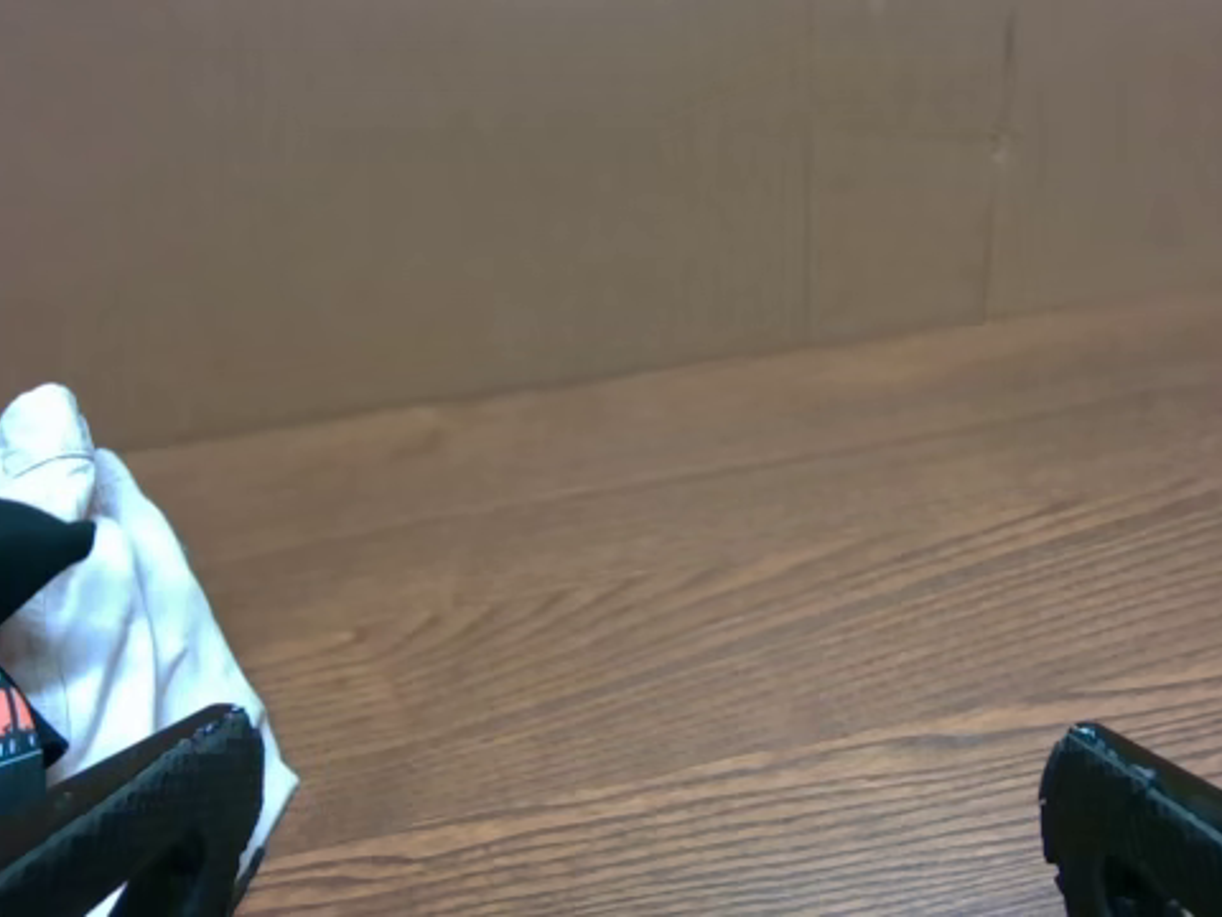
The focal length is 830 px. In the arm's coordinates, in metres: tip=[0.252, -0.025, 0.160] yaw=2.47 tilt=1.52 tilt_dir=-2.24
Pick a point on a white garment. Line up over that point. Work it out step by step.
White garment: at (110, 648)
Where the gripper would land: below the image
Error right in the image ≈ -0.209 m
Error up in the image ≈ 0.161 m
Image right, in the arm's axes = (cos(yaw), sin(yaw)) = (cos(2.47), sin(2.47)) = (-0.783, 0.622)
Image up, in the arm's axes = (-sin(yaw), cos(yaw)) = (-0.622, -0.783)
Move = error right × image right + error up × image up = -0.209 × (-0.783, 0.622) + 0.161 × (-0.622, -0.783) = (0.064, -0.256) m
Goal = tip + move = (0.252, -0.025) + (0.064, -0.256) = (0.316, -0.281) m
Distance to move = √(0.064² + (-0.256)²) = 0.264 m
Lined up to begin with (within 0.02 m)? 0.264 ≥ 0.02, so no
